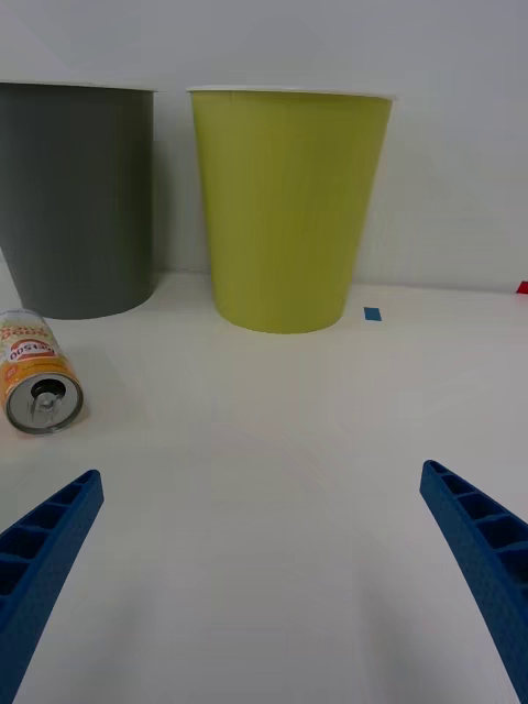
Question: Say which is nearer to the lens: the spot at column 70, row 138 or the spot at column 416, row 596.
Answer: Pretty sure it's the spot at column 416, row 596.

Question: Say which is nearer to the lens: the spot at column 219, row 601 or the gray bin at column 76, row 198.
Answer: Pretty sure it's the spot at column 219, row 601.

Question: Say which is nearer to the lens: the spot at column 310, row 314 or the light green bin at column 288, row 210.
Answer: Pretty sure it's the light green bin at column 288, row 210.

